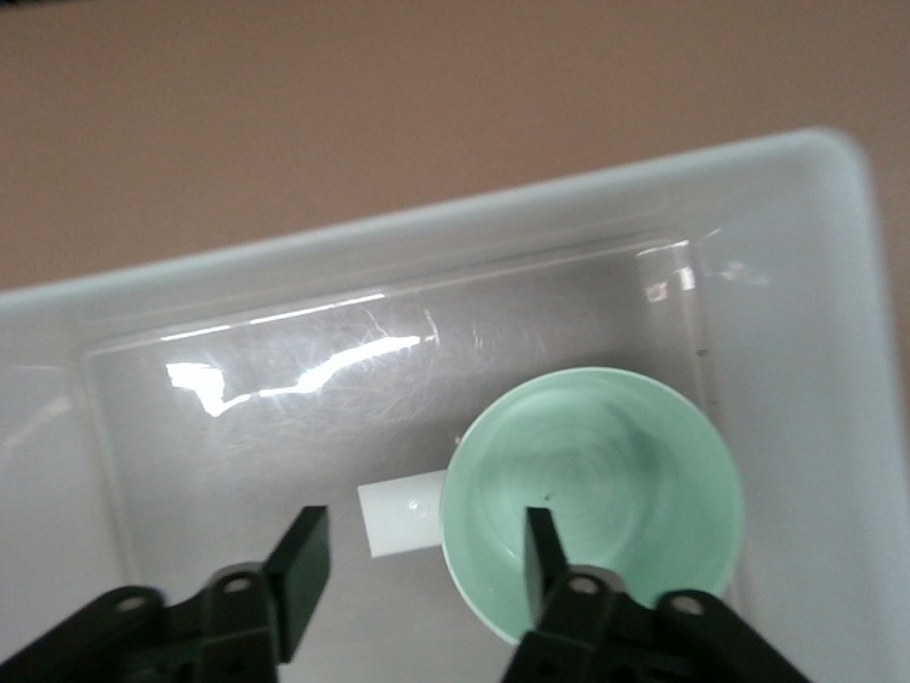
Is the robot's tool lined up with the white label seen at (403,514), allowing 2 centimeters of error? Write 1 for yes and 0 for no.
0

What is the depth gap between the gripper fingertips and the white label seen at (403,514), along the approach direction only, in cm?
9.9 centimeters.

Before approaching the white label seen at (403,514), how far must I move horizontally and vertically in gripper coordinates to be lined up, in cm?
1.7 centimeters to the left / 2.7 centimeters down.

